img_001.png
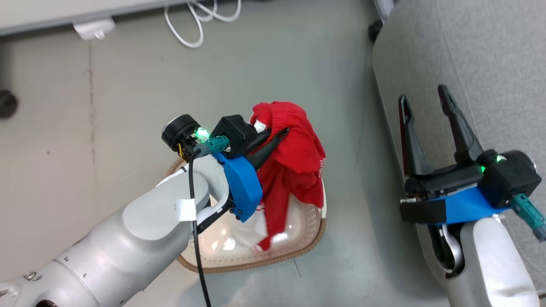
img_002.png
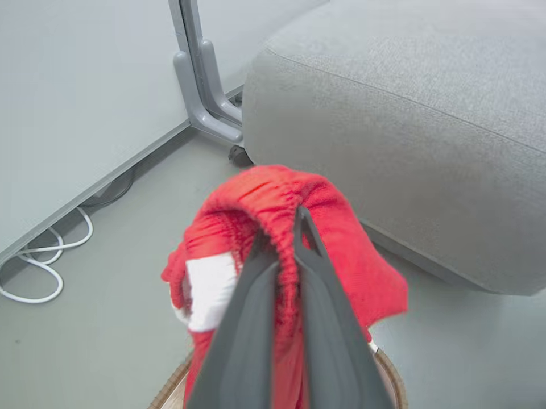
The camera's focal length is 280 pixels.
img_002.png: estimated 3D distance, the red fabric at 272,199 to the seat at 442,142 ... 309 mm
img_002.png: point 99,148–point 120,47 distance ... 197 mm
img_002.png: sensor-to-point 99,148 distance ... 576 mm
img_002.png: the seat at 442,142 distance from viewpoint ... 316 mm
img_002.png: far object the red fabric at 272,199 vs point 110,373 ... point 110,373
